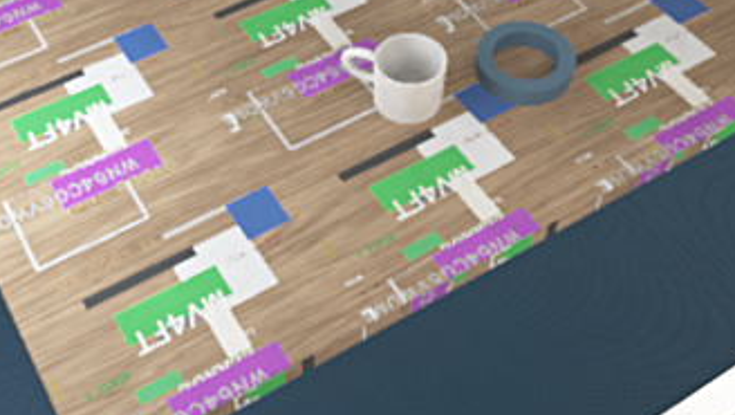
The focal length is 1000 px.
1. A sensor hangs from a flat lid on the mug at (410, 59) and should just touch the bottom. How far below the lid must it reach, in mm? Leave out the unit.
59
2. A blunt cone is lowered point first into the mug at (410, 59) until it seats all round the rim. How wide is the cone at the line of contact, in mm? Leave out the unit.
74
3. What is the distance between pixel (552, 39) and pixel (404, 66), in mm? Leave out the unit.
174
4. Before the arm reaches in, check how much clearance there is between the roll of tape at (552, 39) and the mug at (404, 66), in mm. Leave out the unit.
47
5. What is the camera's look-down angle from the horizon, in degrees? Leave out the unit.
55
